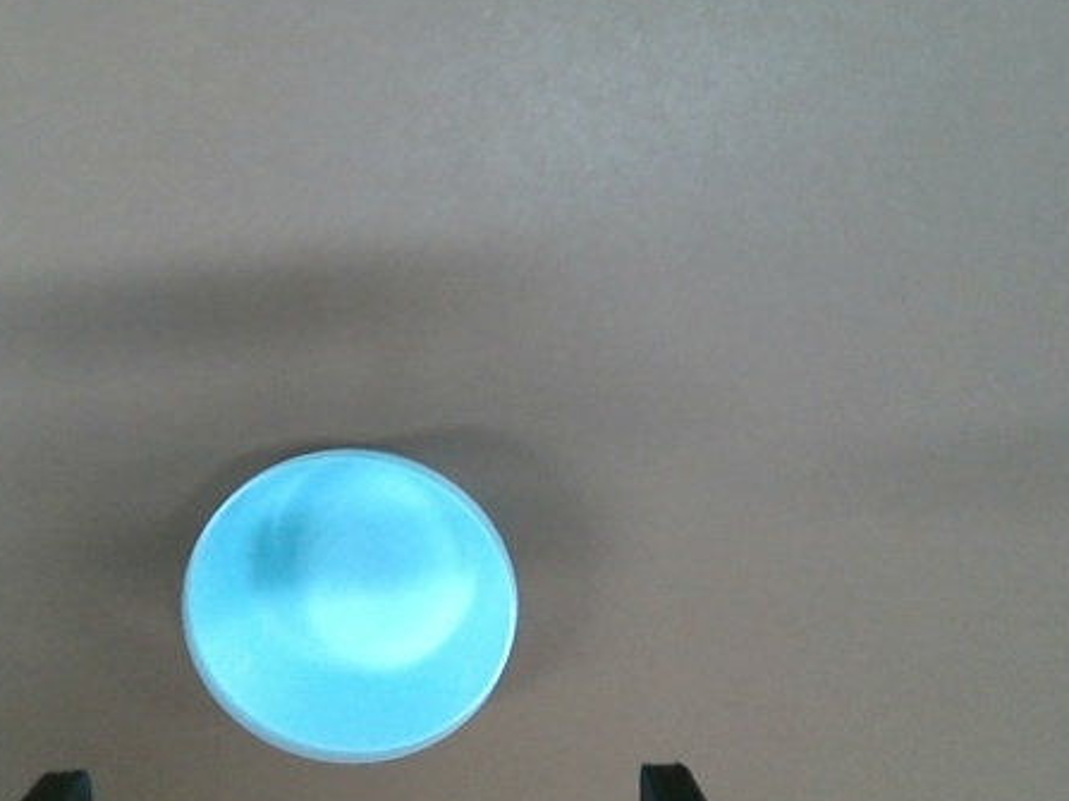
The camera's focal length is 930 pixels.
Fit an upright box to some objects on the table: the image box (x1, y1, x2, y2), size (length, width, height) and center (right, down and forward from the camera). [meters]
- light blue bowl: [184, 450, 517, 763], [0.120, 0.111, 0.038], [-0.068, 0.076, 0.347] m

